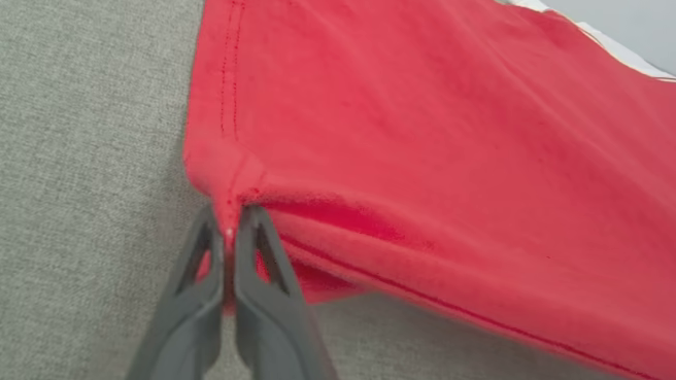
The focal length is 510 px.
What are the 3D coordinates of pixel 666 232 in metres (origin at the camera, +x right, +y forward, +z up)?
(0.141, 0.255, -0.018)

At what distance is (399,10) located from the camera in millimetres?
265

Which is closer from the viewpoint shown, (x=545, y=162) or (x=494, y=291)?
(x=494, y=291)

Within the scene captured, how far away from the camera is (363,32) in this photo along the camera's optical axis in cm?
24.5

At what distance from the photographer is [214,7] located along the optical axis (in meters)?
0.21

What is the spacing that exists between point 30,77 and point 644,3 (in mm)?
705

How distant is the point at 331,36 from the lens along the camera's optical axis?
8.83 inches

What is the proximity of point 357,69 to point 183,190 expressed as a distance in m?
0.10

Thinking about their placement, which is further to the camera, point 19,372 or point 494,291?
point 494,291

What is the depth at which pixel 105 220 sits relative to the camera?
0.464 ft

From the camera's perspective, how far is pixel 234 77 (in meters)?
0.19

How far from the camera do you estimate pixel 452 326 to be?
180 millimetres

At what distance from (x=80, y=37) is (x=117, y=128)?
0.04 metres

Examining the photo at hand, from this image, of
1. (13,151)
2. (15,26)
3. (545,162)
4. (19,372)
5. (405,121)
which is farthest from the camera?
(545,162)

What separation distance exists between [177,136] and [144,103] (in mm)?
18

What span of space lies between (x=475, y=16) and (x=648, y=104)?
11.7cm

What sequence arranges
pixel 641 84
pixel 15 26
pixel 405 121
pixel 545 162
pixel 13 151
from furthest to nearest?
pixel 641 84 → pixel 545 162 → pixel 405 121 → pixel 15 26 → pixel 13 151

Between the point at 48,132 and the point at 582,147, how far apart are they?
230 mm

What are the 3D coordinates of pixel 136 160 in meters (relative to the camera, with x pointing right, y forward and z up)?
(-0.065, 0.156, 0.010)

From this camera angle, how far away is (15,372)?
114mm

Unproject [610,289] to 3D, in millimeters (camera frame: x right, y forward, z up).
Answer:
(100, 217, -37)

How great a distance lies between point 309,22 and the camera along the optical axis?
22.3cm
